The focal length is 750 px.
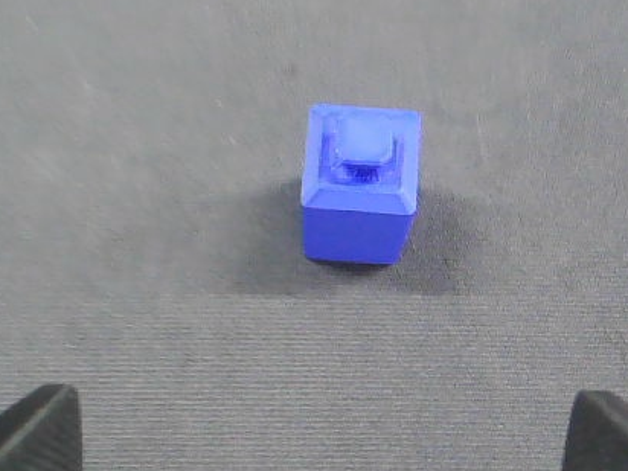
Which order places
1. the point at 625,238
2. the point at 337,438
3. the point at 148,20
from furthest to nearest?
1. the point at 148,20
2. the point at 625,238
3. the point at 337,438

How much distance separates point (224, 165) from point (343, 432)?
14.3 centimetres

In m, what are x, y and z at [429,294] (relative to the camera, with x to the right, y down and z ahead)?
(0.055, 0.028, 0.355)

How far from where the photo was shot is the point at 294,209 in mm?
370

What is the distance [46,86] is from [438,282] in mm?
222

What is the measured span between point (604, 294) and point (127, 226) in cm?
23.0

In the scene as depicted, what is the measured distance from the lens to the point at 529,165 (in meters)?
0.378

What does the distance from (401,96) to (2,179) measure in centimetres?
20.3

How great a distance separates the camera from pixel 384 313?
0.353m

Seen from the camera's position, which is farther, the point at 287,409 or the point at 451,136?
the point at 451,136

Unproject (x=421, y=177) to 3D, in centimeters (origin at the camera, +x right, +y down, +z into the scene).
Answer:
(5.4, -2.9, 37.6)

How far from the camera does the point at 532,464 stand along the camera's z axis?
32.9 cm

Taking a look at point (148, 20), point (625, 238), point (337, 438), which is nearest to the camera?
point (337, 438)

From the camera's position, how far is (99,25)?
405 mm

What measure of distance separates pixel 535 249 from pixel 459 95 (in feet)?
0.295

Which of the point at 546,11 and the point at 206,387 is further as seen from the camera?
the point at 546,11

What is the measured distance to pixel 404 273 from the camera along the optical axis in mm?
359

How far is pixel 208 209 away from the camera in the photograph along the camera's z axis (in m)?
0.370

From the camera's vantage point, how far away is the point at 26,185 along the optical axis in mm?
375

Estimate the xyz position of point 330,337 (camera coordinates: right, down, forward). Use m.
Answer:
(0.007, 0.048, 0.349)

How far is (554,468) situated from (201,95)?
247 millimetres

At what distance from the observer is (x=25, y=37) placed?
40.3 cm

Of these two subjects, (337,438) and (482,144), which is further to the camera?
(482,144)
